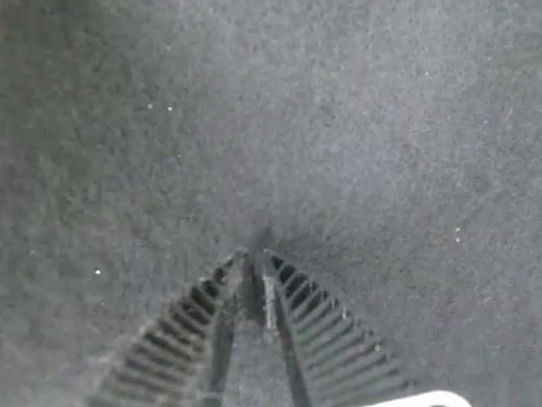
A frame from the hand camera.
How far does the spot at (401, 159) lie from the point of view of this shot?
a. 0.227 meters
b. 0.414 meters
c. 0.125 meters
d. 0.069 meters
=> c. 0.125 meters
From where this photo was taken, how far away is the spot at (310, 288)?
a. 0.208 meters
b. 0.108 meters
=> b. 0.108 meters
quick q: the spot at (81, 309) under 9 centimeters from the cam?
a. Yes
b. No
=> b. No
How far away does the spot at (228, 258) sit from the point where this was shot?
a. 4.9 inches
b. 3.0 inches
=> a. 4.9 inches
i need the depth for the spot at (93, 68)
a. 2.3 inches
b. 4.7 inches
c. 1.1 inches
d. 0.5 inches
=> b. 4.7 inches
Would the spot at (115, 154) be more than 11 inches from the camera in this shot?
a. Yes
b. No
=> b. No
